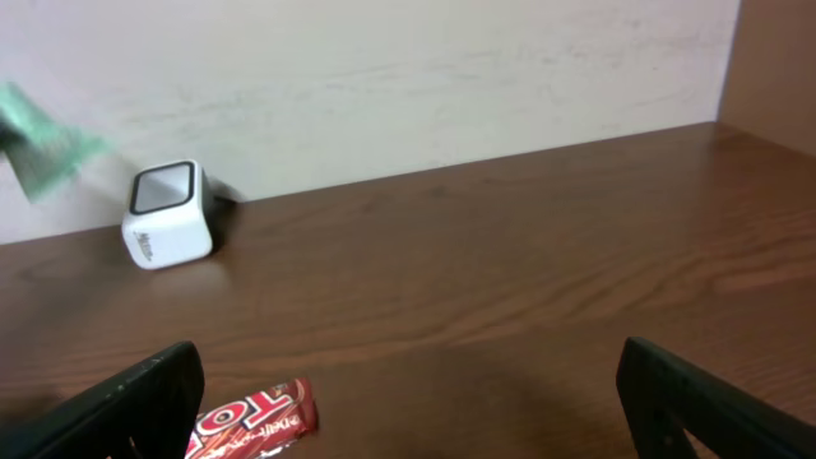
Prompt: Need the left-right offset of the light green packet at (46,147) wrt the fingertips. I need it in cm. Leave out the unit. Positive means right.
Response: -32.7

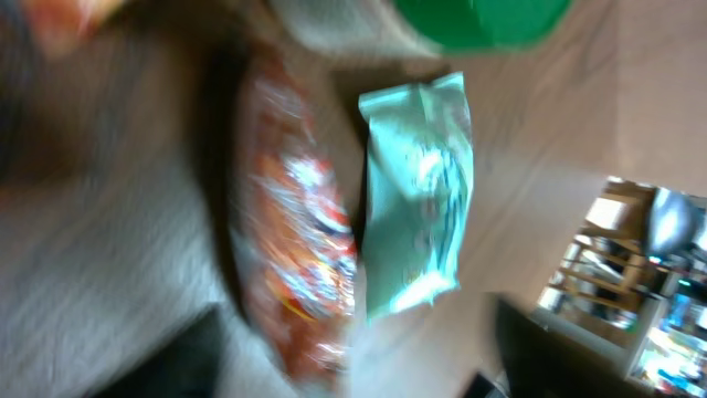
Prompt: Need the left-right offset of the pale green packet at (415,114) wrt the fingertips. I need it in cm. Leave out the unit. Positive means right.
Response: 3.0

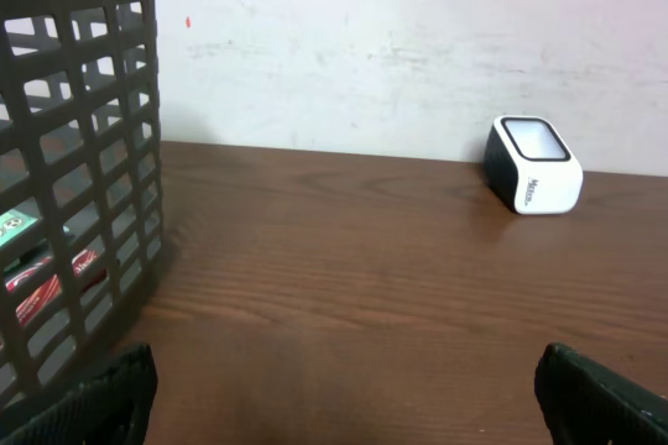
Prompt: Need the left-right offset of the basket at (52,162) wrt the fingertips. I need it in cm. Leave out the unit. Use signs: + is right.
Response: -13.2

